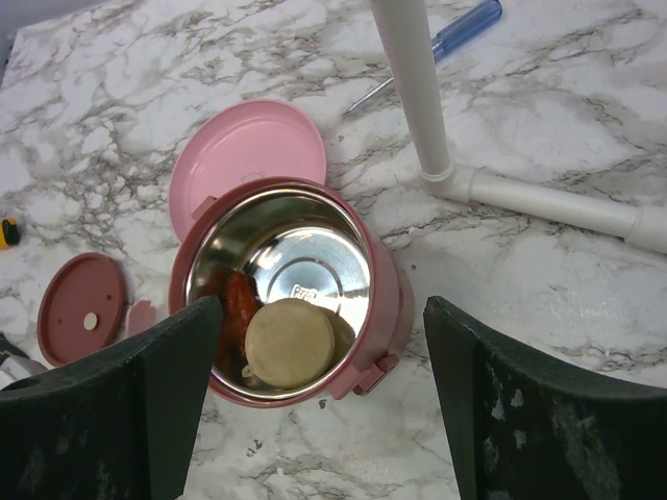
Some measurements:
**Question:** Operator question: is the pink plate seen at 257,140 to the gripper's left in this view?
**Answer:** Yes.

**Question:** If the gripper moves 200 mm in the direction it points, is it still short of the white pipe seen at 401,20, or not?
**Answer:** No.

**Question:** am I lined up on the white pipe seen at 401,20 to within 41 mm
**Answer:** No.

